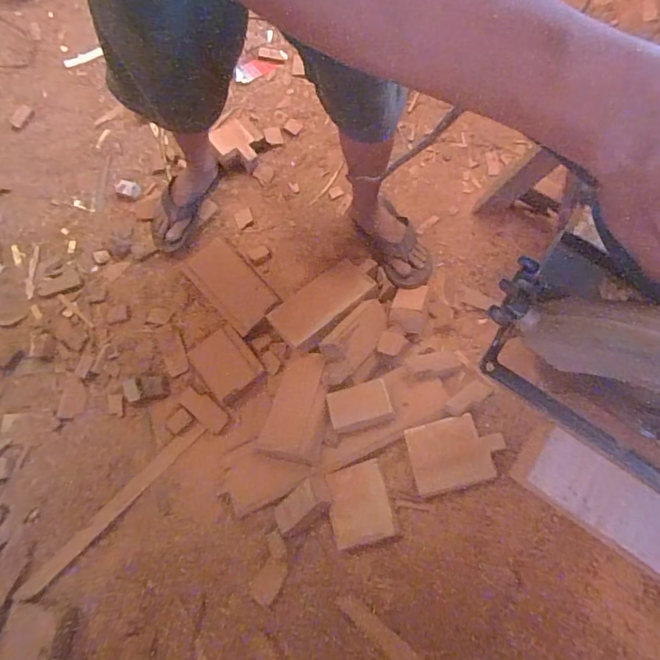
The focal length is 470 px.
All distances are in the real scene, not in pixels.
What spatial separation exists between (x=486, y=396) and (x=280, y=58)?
1.10 m

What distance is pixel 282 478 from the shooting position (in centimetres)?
100.4

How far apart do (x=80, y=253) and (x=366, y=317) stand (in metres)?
0.79

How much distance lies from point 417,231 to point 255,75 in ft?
2.20

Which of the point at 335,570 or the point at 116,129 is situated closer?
the point at 335,570

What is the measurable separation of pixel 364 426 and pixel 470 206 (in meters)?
0.63

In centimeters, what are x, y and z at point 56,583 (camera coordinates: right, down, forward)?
(-61.0, 56.4, 110.2)

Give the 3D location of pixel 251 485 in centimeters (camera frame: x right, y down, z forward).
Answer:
(-16.7, 33.0, 103.4)

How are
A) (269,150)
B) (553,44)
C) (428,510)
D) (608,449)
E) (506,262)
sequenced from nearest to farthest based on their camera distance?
(553,44), (608,449), (428,510), (506,262), (269,150)

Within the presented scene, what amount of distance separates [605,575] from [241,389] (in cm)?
76.0

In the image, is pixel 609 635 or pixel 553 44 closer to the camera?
pixel 553 44

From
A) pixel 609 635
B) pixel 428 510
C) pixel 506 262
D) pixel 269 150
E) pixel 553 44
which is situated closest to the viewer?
pixel 553 44

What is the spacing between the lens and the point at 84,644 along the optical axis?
1.09m

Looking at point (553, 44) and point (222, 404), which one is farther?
point (222, 404)

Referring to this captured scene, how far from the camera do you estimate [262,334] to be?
1109 mm

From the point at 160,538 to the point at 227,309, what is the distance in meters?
0.54

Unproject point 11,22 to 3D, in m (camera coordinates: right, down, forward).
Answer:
(-0.992, -0.960, 1.457)

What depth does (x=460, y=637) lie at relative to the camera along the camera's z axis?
0.82 m

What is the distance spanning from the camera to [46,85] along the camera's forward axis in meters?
1.39

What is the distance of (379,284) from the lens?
1091 millimetres

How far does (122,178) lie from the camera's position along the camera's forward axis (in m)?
1.28

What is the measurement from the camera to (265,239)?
46.53 inches

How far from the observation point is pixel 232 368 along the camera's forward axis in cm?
111.6
